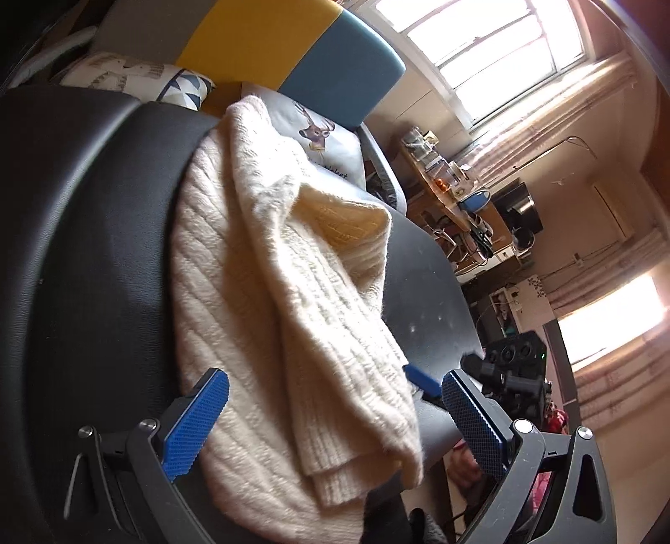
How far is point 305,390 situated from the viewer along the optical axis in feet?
0.58

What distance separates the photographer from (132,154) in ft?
0.61

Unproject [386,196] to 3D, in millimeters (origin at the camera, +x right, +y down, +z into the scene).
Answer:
(166, -309, 777)

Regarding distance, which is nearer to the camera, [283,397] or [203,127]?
[283,397]

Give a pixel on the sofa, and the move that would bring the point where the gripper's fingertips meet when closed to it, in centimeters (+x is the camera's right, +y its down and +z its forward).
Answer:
(338,83), offset (1.4, -78.6, 57.4)

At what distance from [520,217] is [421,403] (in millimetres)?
2629

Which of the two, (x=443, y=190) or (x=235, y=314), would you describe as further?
(x=443, y=190)

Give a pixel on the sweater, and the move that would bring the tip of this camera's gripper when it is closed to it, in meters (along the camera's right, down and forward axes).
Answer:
[285, 293], offset (-0.033, -0.034, 0.043)

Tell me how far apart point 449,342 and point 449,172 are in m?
1.13

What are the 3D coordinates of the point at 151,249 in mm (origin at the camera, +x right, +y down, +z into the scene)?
(-156, -37, 177)

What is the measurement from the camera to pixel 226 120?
25.9cm

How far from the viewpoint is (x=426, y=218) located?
1.31m

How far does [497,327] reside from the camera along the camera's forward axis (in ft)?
7.70

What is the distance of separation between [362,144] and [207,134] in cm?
75.8

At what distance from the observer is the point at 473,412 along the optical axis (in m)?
0.08

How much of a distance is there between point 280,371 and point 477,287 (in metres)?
2.98

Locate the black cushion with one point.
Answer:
(84, 234)

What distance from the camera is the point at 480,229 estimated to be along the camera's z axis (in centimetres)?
164.4

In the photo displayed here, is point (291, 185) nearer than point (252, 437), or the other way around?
point (252, 437)

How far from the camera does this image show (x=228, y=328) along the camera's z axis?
166 millimetres
